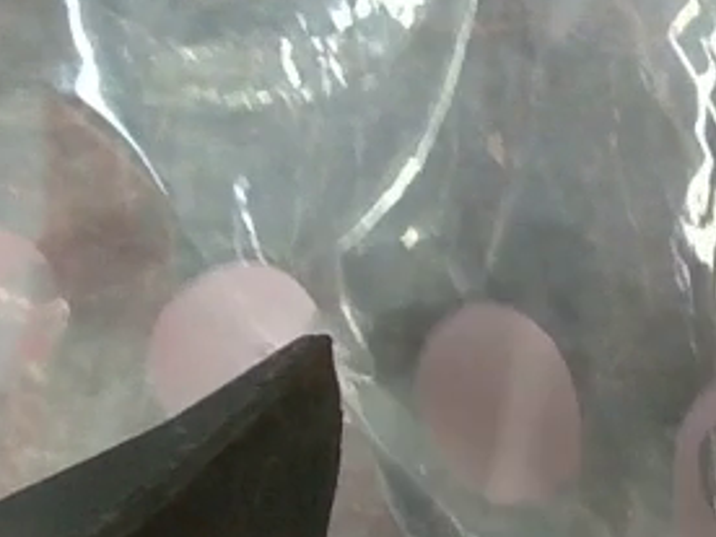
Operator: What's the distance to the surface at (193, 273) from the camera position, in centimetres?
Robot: 18.6 cm.
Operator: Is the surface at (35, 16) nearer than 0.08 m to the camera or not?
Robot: No.
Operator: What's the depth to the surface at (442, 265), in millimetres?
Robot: 182 mm.
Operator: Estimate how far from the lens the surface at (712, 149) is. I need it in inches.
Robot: 6.9 in.
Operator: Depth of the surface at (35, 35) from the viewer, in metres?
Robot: 0.187 m.
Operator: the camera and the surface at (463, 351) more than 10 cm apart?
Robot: Yes.
